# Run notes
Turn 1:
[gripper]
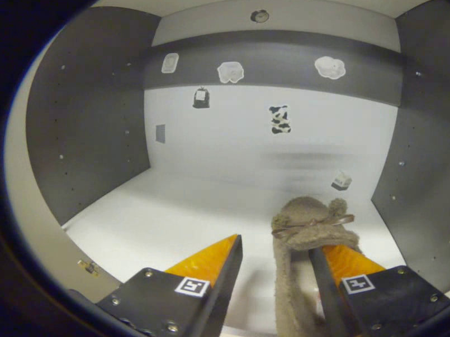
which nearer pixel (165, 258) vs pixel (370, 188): pixel (165, 258)
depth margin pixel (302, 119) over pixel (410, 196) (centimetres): 12.2
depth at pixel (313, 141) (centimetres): 27.8
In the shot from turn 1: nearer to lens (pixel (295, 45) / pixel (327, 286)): pixel (327, 286)
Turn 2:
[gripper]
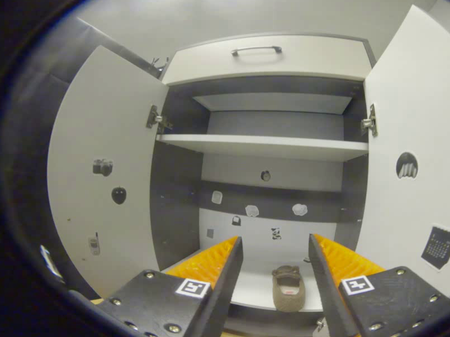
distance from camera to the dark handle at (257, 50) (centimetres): 34.7
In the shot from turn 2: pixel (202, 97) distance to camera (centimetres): 53.6
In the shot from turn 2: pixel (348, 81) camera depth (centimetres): 26.8
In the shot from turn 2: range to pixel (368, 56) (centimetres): 24.5
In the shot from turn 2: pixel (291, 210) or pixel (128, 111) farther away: pixel (291, 210)
